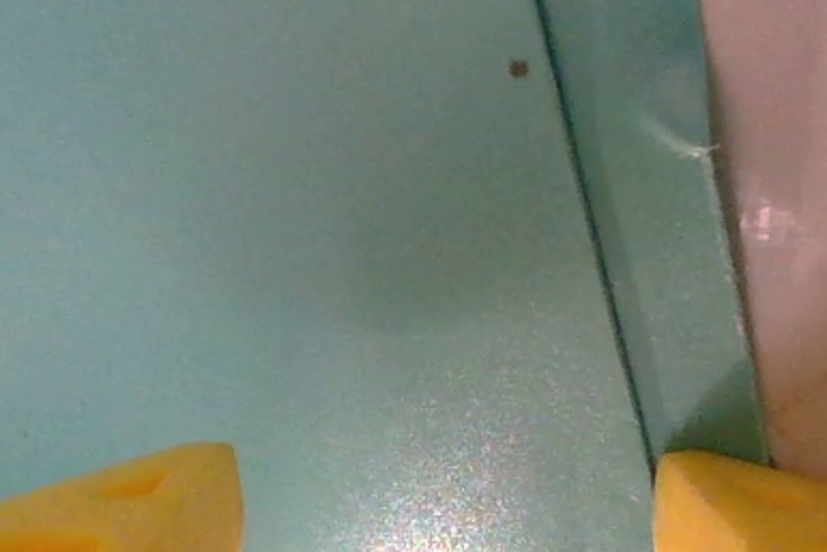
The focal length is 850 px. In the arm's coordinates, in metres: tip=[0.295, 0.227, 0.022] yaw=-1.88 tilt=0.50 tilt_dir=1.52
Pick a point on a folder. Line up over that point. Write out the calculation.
Folder: pixel (190, 97)
Spot straight below the gripper: (490, 425)
Gap right in the picture ≈ -0.039 m
Gap up in the picture ≈ 0.035 m
Picture right, in the arm's axes = (cos(yaw), sin(yaw)) = (cos(-1.88), sin(-1.88)) = (-0.304, -0.953)
Picture up, in the arm's axes = (-sin(yaw), cos(yaw)) = (0.953, -0.304)
Move = gap right * picture right + gap up * picture up = -0.039 * (-0.304, -0.953) + 0.035 * (0.953, -0.304) = (0.045, 0.027) m
Target = tip + move = (0.295, 0.227) + (0.045, 0.027) = (0.340, 0.254) m
Distance to move = sqrt(0.045^2 + 0.027^2) = 0.052 m
Lined up before moving (within 0.02 m)? 0.052 >= 0.02, so no
